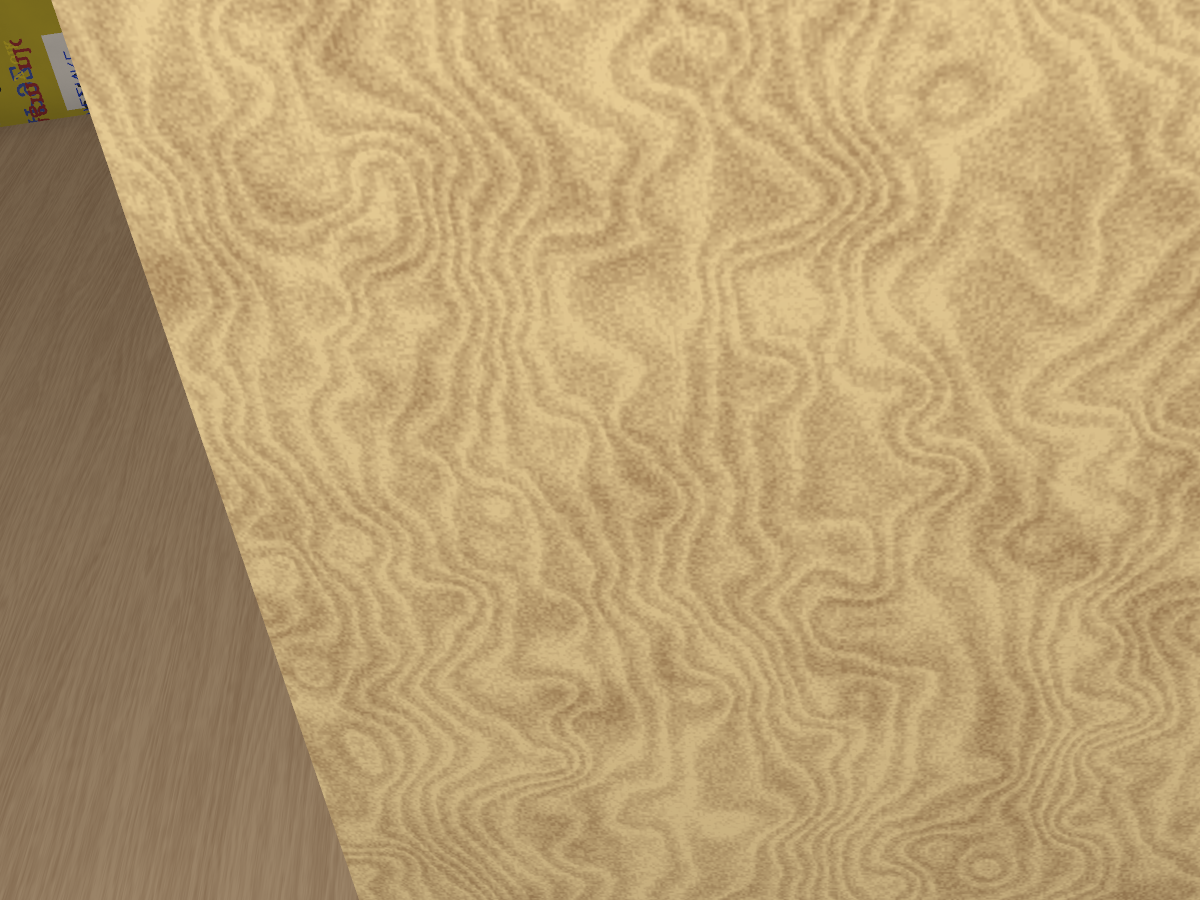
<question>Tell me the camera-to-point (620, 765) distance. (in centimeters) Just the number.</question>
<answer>18.8</answer>
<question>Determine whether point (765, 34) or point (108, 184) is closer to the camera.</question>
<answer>point (765, 34)</answer>
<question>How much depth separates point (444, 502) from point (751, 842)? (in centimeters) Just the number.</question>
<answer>2.9</answer>
